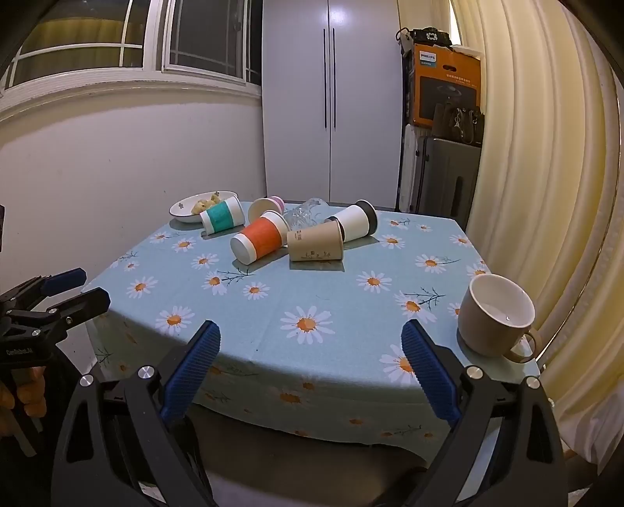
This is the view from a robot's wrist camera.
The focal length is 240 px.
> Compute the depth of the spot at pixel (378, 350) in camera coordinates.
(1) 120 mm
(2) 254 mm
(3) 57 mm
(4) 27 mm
2
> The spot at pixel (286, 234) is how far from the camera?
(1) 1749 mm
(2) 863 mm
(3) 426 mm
3
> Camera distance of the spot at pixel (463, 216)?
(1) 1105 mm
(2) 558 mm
1
